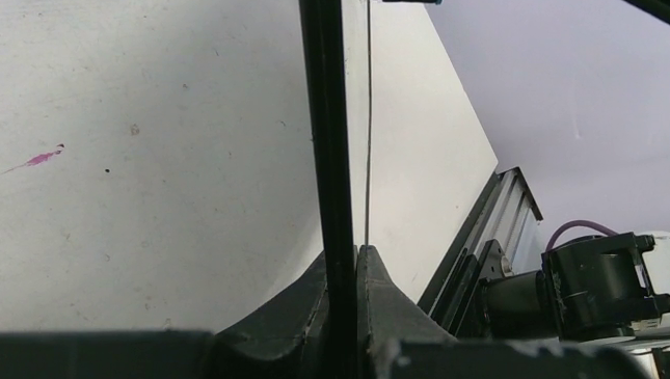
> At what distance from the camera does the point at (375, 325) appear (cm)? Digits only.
8.0
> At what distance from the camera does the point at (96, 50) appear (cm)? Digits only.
21.5
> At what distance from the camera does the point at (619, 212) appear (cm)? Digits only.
61.1
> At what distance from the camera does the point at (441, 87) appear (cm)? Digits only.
54.1
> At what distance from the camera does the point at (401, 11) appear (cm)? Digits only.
52.2
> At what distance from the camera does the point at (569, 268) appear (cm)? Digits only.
34.4
